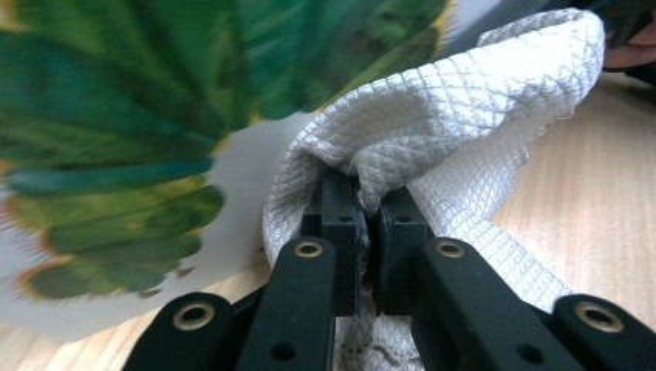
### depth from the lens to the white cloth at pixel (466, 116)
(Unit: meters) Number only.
0.072

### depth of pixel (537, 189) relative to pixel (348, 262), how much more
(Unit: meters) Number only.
0.074

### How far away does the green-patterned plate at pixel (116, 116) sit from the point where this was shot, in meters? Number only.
0.062

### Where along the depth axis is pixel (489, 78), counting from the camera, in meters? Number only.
0.071

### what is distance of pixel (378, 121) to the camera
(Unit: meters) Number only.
0.079

